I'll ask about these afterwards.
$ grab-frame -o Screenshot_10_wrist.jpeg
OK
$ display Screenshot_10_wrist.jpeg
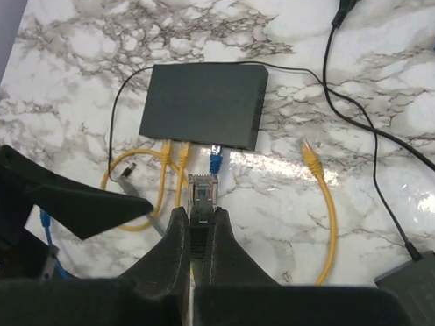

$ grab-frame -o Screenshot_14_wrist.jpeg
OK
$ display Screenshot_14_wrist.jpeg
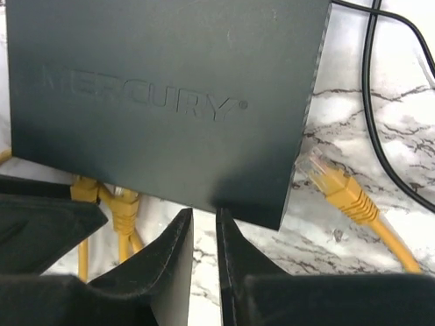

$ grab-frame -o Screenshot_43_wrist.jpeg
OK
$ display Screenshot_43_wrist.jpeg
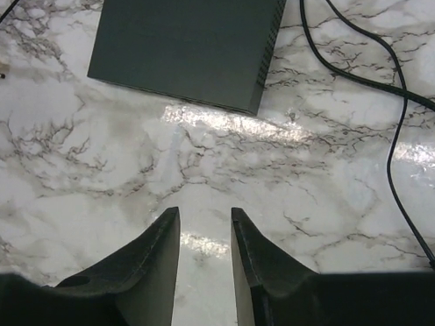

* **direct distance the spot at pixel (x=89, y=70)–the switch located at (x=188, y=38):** 4 inches.
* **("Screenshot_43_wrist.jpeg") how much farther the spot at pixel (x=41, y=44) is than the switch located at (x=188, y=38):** 4 inches.
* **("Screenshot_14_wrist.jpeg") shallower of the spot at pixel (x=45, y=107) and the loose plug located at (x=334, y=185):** The loose plug located at (x=334, y=185).
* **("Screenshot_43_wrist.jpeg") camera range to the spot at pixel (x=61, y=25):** 14 inches.
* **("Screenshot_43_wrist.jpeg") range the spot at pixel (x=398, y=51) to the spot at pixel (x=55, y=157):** 13 inches.
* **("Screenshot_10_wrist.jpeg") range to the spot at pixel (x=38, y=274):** 10 inches.
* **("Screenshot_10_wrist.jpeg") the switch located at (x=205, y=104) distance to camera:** 17 inches.
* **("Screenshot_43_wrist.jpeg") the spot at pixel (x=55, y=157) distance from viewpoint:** 14 inches.
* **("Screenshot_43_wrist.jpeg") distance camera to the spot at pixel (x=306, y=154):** 10 inches.
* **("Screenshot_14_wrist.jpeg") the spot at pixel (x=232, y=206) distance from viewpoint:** 6 inches.
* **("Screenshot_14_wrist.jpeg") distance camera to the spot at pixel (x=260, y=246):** 7 inches.
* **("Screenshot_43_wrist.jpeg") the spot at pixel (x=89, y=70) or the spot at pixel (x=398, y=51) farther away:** The spot at pixel (x=89, y=70).
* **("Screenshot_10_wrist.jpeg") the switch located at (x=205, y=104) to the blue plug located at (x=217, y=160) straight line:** 3 inches.
